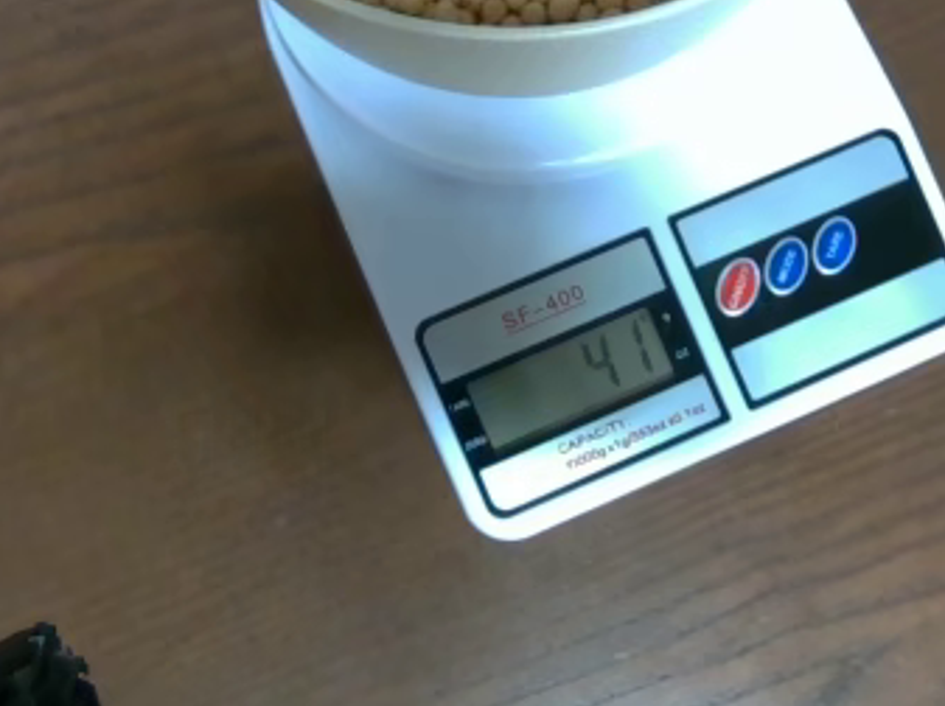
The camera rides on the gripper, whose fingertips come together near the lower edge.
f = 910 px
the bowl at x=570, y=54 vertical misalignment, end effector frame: up by 5.1 cm
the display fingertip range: 15.1 cm
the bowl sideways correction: right by 0.8 cm
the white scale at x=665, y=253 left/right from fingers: right by 3.6 cm
